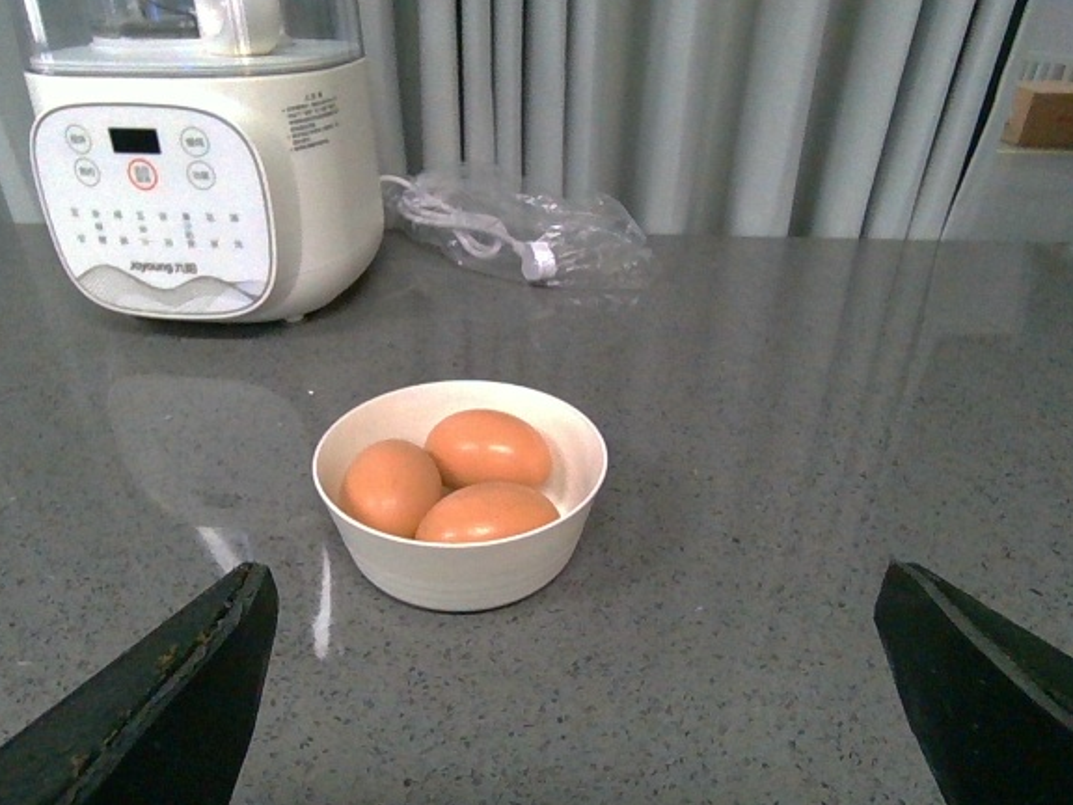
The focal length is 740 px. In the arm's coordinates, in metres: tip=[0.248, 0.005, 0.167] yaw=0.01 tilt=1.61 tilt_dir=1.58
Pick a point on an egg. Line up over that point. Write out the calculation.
Egg: pixel (392, 485)
Spot straight below the gripper: below the picture
Offset right in the picture: about -0.053 m
Offset up in the picture: about 0.171 m
Picture right, in the arm's axes = (cos(yaw), sin(yaw)) = (cos(0.01), sin(0.01)) = (1.000, 0.010)
Picture up, in the arm's axes = (-sin(yaw), cos(yaw)) = (-0.010, 1.000)
Move = offset right * picture right + offset up * picture up = -0.053 * (1.000, 0.010) + 0.171 * (-0.010, 1.000) = (-0.055, 0.170) m
Goal = tip + move = (0.248, 0.005) + (-0.055, 0.170) = (0.193, 0.175) m
Length of the move = sqrt((-0.055)^2 + 0.170^2) = 0.179 m
Lined up to begin with (within 0.02 m)? 0.179 >= 0.02, so no
